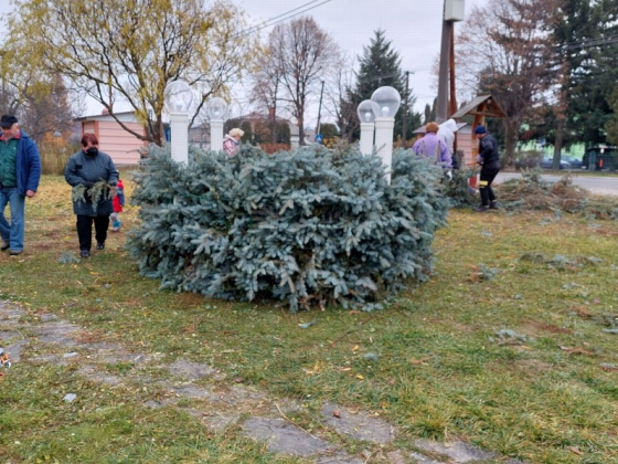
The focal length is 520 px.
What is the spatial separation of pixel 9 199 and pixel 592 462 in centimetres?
650

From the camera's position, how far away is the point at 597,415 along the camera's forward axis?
115 inches

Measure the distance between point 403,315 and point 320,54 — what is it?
133 ft

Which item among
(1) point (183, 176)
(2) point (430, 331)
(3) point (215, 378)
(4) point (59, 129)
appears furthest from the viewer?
(4) point (59, 129)

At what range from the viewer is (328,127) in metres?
45.3

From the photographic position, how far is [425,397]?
10.1 ft

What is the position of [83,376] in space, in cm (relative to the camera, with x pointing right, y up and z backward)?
(-142, -91, -323)

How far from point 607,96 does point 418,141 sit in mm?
33062

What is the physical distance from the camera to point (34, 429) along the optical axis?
2.60 meters

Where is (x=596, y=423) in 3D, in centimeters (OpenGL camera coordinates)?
(151, -101, -285)

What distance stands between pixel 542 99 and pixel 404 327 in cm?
3979

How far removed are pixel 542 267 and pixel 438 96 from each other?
7281mm

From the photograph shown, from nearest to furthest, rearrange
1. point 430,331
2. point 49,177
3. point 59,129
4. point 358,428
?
point 358,428 → point 430,331 → point 49,177 → point 59,129

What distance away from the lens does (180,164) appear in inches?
210

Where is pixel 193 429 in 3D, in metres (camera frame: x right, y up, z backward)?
(-0.60, -1.02, -2.68)

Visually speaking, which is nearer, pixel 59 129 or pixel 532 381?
pixel 532 381

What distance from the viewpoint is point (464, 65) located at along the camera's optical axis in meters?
41.4

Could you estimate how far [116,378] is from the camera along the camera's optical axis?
3225 mm

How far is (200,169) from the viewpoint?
519cm

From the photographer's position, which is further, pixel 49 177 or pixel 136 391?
pixel 49 177

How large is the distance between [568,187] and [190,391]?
1140 cm

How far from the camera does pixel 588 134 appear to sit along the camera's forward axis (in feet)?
128

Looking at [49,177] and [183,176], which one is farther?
[49,177]
